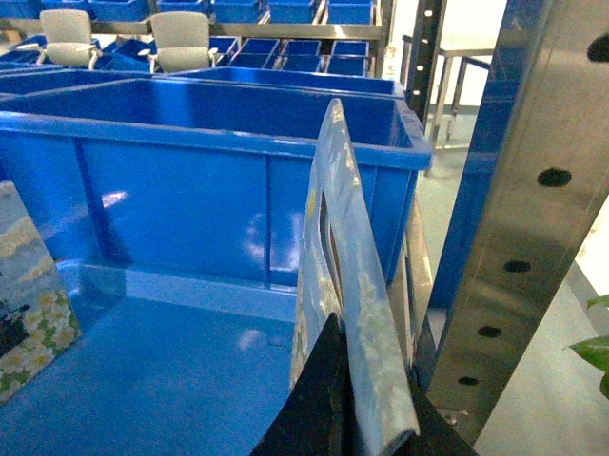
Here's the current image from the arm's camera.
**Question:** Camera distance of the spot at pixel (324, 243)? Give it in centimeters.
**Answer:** The spot at pixel (324, 243) sits about 12.6 centimeters away.

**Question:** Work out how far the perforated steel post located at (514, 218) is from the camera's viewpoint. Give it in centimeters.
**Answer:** Somewhere near 17.5 centimeters.

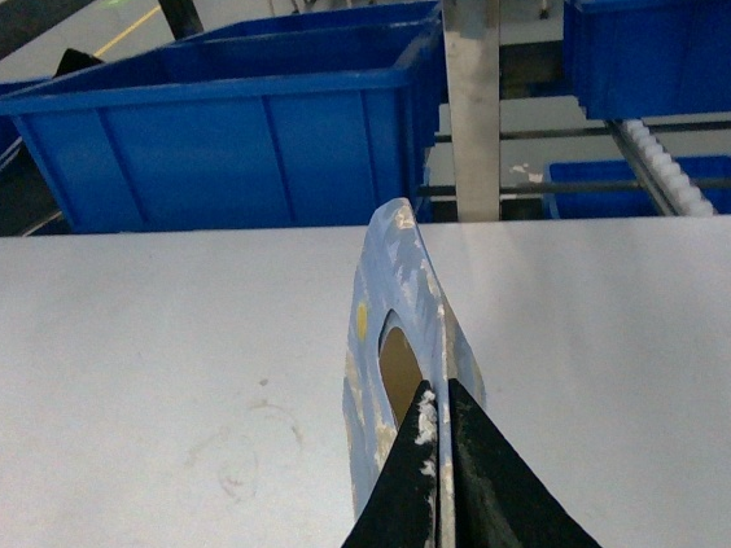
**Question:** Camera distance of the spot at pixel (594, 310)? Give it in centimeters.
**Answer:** The spot at pixel (594, 310) sits about 37.1 centimeters away.

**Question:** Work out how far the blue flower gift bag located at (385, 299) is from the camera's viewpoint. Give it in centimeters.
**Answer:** Somewhere near 15.5 centimeters.

